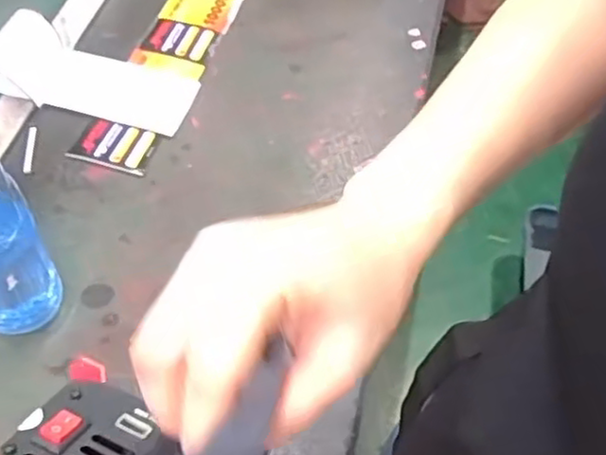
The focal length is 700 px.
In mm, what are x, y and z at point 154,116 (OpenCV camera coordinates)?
(-154, -115, 728)

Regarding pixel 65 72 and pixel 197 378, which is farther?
pixel 65 72

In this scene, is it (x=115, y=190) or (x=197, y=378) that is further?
(x=115, y=190)

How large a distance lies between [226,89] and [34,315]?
0.317 meters

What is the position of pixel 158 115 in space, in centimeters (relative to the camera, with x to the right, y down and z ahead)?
(-15.0, -11.6, 72.9)

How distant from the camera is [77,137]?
70.7 centimetres

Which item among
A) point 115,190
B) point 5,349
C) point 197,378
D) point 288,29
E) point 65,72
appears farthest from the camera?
point 288,29

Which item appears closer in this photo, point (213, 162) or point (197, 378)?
point (197, 378)

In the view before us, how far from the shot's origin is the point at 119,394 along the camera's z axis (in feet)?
1.005

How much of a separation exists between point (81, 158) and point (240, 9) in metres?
0.274

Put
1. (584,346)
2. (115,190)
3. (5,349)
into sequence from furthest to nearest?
(115,190)
(5,349)
(584,346)

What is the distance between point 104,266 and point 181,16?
0.336m

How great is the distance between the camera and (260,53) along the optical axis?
0.789 m

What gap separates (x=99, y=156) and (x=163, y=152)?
62 mm

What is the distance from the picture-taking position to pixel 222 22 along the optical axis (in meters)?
0.817

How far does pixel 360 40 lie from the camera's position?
2.700ft

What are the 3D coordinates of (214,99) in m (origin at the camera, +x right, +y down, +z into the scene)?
(-0.094, -0.136, 0.745)

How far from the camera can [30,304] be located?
0.567 metres

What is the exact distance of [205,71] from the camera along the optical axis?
2.509ft

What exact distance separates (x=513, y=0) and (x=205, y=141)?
40.1 centimetres

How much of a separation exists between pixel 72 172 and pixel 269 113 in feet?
0.688

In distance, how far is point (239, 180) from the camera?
684 mm

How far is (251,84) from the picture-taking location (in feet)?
2.505
